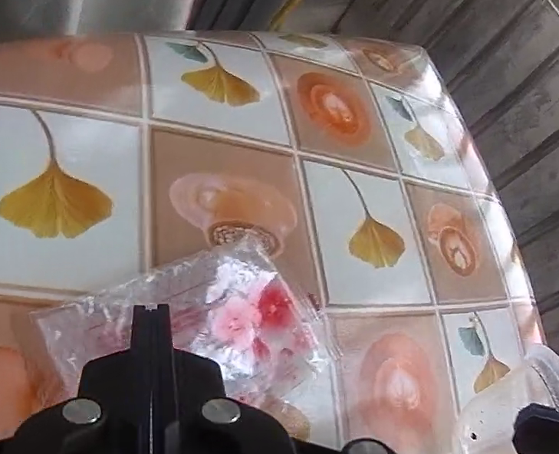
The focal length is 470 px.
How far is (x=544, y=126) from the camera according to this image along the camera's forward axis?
0.972 m

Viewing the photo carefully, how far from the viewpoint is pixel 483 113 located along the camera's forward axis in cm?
112.3

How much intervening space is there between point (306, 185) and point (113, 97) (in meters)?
0.124

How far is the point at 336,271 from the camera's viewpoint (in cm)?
26.9

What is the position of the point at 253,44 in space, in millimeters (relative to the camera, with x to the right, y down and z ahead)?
(-15, -138, 342)

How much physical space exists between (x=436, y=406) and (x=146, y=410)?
237 millimetres

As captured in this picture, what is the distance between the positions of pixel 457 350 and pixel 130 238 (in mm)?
226

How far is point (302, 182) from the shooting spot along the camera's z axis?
0.286m

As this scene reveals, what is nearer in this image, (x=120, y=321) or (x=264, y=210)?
(x=120, y=321)

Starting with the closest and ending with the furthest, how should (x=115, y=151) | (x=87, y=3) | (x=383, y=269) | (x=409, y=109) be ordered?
1. (x=115, y=151)
2. (x=383, y=269)
3. (x=409, y=109)
4. (x=87, y=3)

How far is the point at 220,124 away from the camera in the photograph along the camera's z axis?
272mm

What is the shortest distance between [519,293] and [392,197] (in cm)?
16.0

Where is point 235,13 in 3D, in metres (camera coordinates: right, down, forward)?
(-0.061, -0.367, 0.758)

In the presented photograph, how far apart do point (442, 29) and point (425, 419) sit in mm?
1232

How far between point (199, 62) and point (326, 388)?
21.0 centimetres

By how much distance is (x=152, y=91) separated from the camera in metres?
0.256

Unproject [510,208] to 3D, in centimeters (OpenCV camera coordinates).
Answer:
(57.0, -3.6, 105.5)

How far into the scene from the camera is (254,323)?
22.1 centimetres

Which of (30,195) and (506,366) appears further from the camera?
(506,366)

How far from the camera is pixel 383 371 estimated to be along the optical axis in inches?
10.09

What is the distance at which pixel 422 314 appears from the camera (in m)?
0.294

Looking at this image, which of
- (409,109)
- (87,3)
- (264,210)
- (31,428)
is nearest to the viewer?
(31,428)

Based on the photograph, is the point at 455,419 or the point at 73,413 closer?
the point at 73,413
